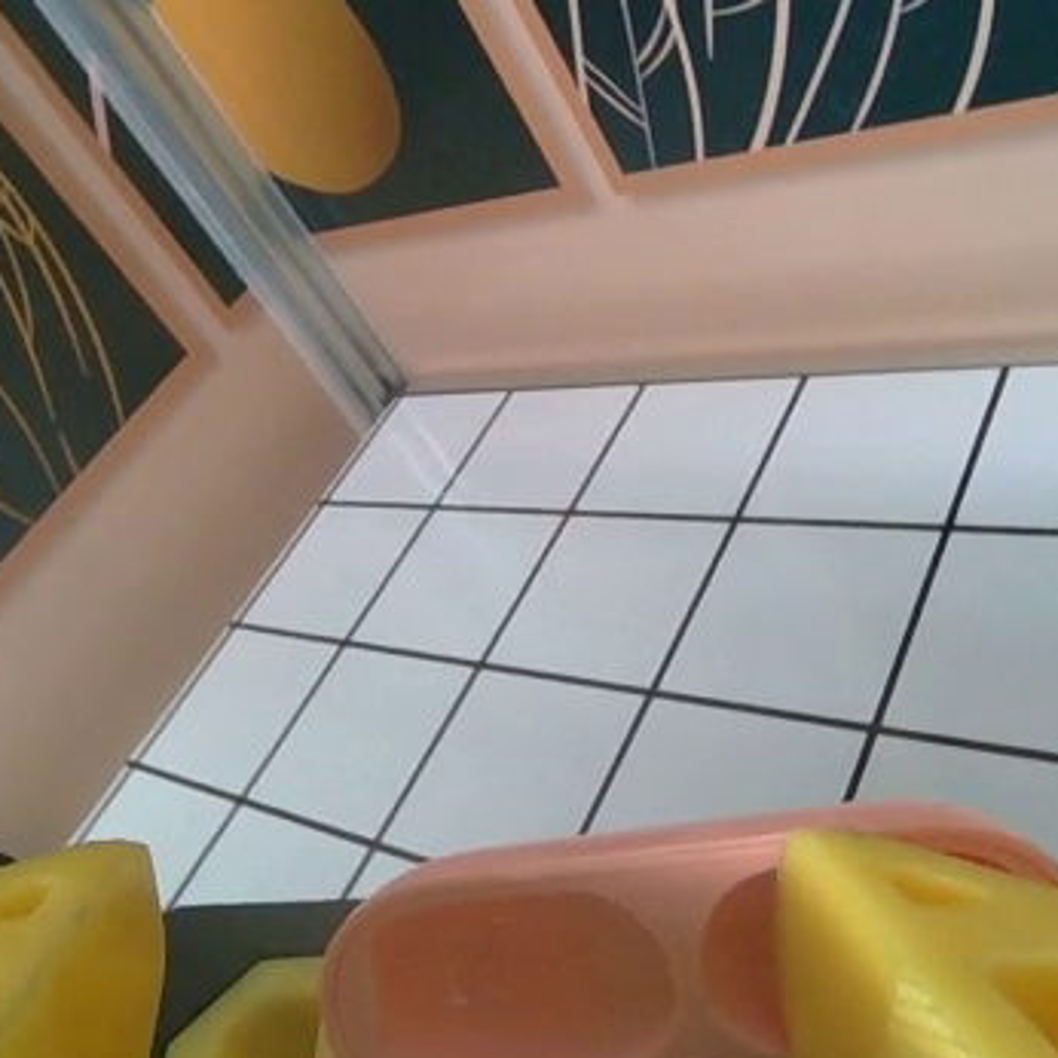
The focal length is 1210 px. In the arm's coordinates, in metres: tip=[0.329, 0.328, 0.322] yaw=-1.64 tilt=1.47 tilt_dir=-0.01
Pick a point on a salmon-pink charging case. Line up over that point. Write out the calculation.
Salmon-pink charging case: at (643, 992)
Where the gripper would land: (516, 949)
Offset right in the picture: about 0.007 m
Offset up in the picture: about -0.002 m
Picture right, in the arm's axes = (cos(yaw), sin(yaw)) = (cos(-1.64), sin(-1.64)) = (-0.069, -0.998)
Picture up, in the arm's axes = (-sin(yaw), cos(yaw)) = (0.998, -0.069)
Move = offset right * picture right + offset up * picture up = 0.007 * (-0.069, -0.998) + (-0.002) * (0.998, -0.069) = (-0.002, -0.007) m
Goal = tip + move = (0.329, 0.328) + (-0.002, -0.007) = (0.327, 0.321) m
Distance to move = sqrt((-0.002)^2 + (-0.007)^2) = 0.007 m
Lined up already (within 0.02 m)? 0.007 < 0.02, so yes
